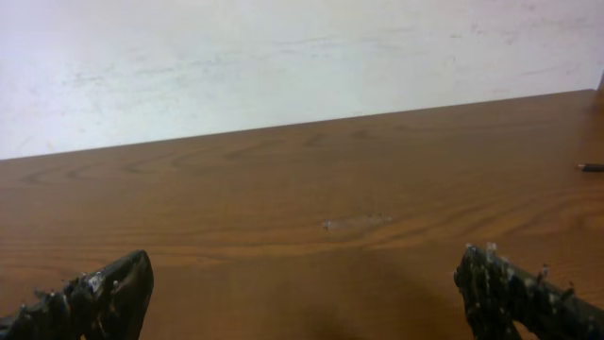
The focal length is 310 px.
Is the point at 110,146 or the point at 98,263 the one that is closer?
the point at 98,263

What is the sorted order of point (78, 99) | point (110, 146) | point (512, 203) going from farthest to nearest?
point (110, 146), point (78, 99), point (512, 203)

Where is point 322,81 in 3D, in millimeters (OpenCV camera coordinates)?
(43, -163, 574)

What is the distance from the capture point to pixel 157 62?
55.7 cm

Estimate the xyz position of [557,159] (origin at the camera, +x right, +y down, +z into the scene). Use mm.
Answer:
(337, -12, 396)

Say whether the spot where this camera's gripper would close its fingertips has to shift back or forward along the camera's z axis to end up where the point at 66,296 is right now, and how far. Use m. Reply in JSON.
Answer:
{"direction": "back", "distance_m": 0.026}

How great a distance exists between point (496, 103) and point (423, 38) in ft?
0.626

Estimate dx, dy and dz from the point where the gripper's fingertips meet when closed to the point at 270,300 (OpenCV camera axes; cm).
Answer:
(-2.6, 8.5, 18.2)

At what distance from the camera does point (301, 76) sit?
0.568 m

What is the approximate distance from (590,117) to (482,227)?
1.119 feet

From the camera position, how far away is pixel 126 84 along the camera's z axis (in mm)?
577

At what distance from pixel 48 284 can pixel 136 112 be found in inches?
14.52

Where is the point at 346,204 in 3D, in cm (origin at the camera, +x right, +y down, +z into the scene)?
(5.8, 4.4, 37.6)

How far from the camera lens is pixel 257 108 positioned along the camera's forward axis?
600mm

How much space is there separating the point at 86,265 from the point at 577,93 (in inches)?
32.27

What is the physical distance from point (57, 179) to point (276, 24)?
0.473 metres

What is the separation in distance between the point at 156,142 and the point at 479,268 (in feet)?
2.098

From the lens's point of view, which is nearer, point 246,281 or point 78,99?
point 246,281

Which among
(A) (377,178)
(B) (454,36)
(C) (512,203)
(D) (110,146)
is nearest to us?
(C) (512,203)

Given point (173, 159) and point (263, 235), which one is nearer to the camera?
point (263, 235)

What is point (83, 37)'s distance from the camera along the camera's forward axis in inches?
21.06

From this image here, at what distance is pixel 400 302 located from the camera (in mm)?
258

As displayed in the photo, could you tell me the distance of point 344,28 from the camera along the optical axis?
526 millimetres

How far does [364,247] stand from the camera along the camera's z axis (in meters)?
0.314

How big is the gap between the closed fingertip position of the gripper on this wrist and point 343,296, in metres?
0.196

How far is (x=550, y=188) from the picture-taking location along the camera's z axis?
35.1 centimetres

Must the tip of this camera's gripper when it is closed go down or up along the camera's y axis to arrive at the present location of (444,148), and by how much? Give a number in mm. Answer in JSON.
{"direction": "up", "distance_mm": 65}
